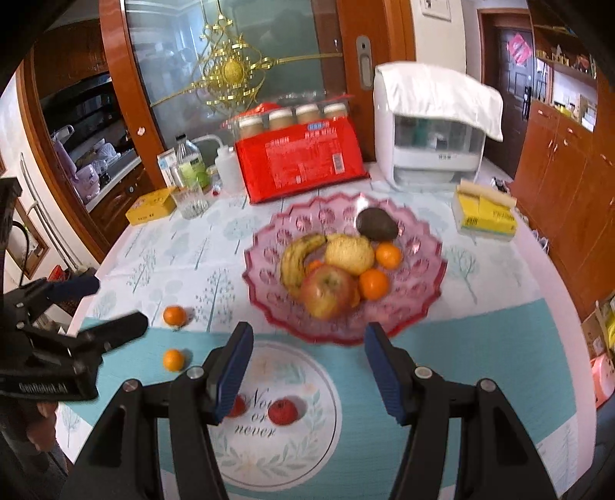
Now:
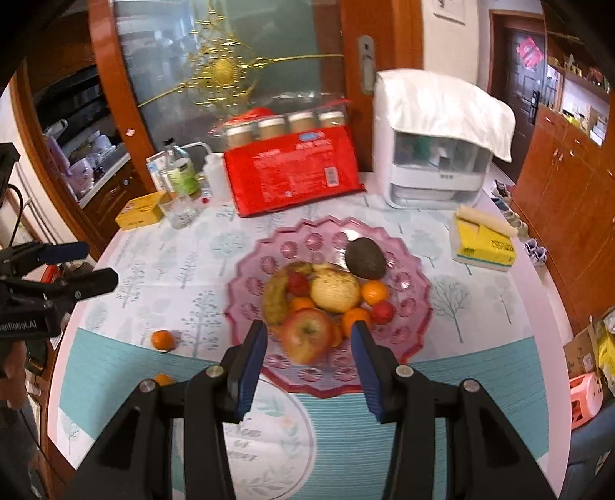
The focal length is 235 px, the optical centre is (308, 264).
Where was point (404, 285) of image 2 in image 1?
[416, 248]
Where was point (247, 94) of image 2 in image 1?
[255, 93]
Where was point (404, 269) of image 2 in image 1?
[414, 234]
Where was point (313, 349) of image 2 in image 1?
[335, 298]
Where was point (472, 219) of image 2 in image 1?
[472, 192]
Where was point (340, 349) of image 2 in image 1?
[359, 310]
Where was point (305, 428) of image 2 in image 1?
[329, 394]
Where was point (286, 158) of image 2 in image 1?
[295, 146]
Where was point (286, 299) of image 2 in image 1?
[302, 264]
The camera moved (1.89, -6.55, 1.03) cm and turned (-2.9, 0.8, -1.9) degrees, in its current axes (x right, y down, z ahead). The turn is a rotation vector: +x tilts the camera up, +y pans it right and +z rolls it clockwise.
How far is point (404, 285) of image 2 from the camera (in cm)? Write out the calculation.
Match in image 1: (416, 248)
Lens distortion: too large to triangulate
Depth ≈ 31.7 cm
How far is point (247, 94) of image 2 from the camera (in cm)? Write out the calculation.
Match in image 1: (255, 93)
Lens distortion: too large to triangulate
Depth ≈ 47.4 cm
